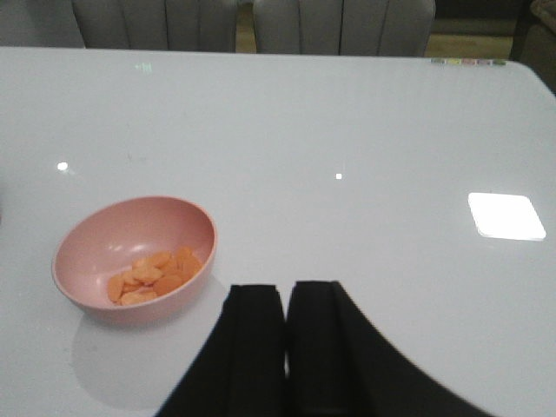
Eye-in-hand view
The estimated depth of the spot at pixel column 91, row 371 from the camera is 339 millimetres.
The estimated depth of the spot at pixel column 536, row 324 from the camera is 369 millimetres.
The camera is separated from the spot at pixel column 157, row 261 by 400 millimetres.
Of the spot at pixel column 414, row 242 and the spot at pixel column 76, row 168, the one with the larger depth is the spot at pixel column 76, row 168.
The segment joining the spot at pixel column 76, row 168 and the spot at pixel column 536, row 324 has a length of 535 millimetres.
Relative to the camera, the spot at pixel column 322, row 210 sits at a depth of 487 millimetres.
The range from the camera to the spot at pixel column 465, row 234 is 455 millimetres.
